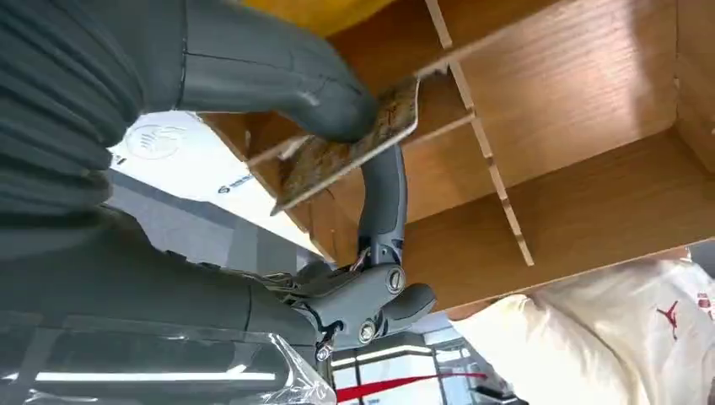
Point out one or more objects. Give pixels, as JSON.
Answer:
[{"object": "brown patterned card", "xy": [346, 148]}]

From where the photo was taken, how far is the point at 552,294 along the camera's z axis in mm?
518

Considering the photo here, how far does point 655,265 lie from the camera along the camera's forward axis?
50.5cm

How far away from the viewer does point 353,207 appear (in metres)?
0.244

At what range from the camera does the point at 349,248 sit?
23.3 cm

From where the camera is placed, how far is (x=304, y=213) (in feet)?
0.645

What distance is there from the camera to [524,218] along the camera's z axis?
0.227 meters

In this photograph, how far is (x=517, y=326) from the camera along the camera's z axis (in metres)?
0.470

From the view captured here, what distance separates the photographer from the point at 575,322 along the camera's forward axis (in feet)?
1.586
